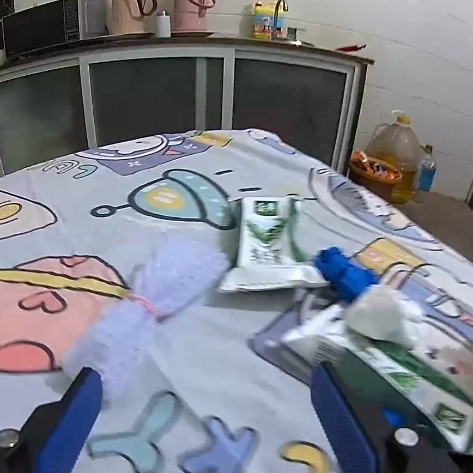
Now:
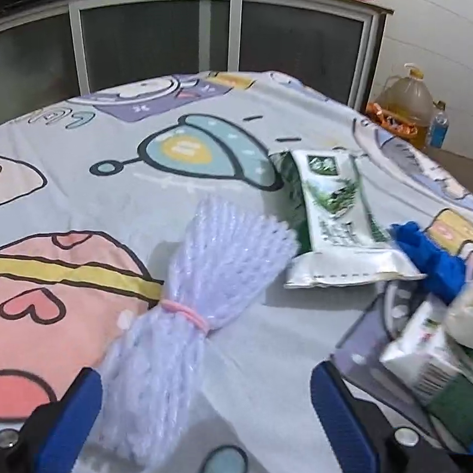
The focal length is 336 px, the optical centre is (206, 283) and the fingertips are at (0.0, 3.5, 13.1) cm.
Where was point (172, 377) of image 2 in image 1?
[130, 346]
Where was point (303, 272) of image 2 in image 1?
[230, 281]
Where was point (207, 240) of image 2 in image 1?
[162, 261]
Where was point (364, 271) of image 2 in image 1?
[277, 280]
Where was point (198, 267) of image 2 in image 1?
[154, 274]
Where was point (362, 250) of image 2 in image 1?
[279, 266]
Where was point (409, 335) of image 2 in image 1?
[312, 325]
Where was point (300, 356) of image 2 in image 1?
[226, 338]
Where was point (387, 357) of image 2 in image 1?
[288, 338]
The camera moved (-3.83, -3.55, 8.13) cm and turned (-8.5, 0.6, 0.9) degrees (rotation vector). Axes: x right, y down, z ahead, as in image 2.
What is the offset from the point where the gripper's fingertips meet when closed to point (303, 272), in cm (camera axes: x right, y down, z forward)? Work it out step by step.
In image 1: (230, 281)
Lens distortion: small
Without the rotation = (230, 281) rotated by (8.5, -0.6, -0.9) degrees = (226, 230)
Shift in x = 226 − 303 = -77 px
Pixels from centre = 226 − 206 = 20 px
Depth = (focal length × move right − pixels from centre × move ahead) / shift = (336 × (-3.83) − 20 × 8.13) / (-77) = (-1286.88 − 162.6) / (-77) = -1449.48 / (-77) = 18.8 cm
Right of the camera ≈ 5.6 cm
Down from the camera ≈ -0.6 cm
Offset = (right, down, depth) − fingertips = (5.6, -0.6, 18.8) − (0.0, 3.5, 13.1) = (5.6, -4.1, 5.7) cm
Is that point where the fingertips would close? no
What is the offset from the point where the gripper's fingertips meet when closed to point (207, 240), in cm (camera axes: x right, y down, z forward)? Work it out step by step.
In image 1: (162, 261)
Lens distortion: small
Without the rotation = (162, 261) rotated by (8.5, -0.6, -0.9) degrees = (157, 211)
Shift in x = 157 − 207 = -50 px
Pixels from centre = 157 − 206 = -49 px
Depth = (focal length × move right − pixels from centre × move ahead) / shift = (336 × (-3.83) − (-49) × 8.13) / (-50) = (-1286.88 − (-398.37)) / (-50) = -888.51 / (-50) = 17.8 cm
Right of the camera = (x − centre x) × depth / focal length = (207 − 206) × 17.8 / 336 = 0.1 cm
Down from the camera = (y − centre y) × depth / focal length = (240 − 283) × 17.8 / 336 = -2.3 cm
Offset = (right, down, depth) − fingertips = (0.1, -2.3, 17.8) − (0.0, 3.5, 13.1) = (0.1, -5.8, 4.7) cm
Is that point where the fingertips would close? no
